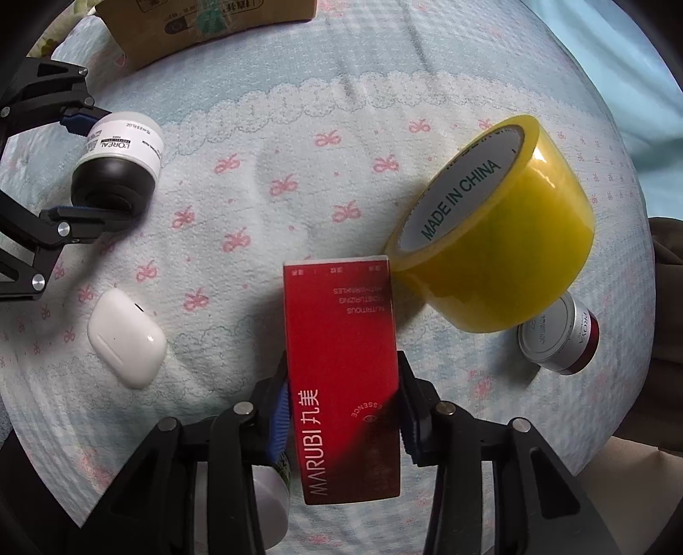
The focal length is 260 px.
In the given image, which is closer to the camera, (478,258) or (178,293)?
(478,258)

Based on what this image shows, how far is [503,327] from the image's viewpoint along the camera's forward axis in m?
0.079

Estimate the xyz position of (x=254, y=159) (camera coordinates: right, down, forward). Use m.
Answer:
(-0.050, -0.076, 0.129)

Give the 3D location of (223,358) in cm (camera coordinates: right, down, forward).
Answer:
(-6.4, 3.6, 12.7)

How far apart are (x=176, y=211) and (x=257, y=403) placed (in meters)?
0.116

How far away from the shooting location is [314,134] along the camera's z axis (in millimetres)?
133

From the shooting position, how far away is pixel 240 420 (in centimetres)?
6.9

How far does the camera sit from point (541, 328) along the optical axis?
0.131 m

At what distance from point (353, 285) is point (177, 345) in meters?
0.106

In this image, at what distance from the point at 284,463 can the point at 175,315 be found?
0.332 feet

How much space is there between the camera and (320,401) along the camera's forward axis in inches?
3.42

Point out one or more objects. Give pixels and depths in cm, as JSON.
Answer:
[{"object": "small silver jar", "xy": [559, 337], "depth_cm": 11.4}, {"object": "white earbud case", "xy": [126, 342], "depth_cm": 10.6}, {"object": "yellow tape roll", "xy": [495, 239], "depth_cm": 6.1}, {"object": "red carton", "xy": [342, 367], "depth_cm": 8.9}]

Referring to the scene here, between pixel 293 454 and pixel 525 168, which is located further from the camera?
pixel 293 454

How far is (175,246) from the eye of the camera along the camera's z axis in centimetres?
12.4

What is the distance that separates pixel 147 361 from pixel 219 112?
15.7 cm

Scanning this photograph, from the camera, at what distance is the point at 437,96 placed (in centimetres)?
14.0

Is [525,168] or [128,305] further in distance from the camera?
[128,305]

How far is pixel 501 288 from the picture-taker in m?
0.068
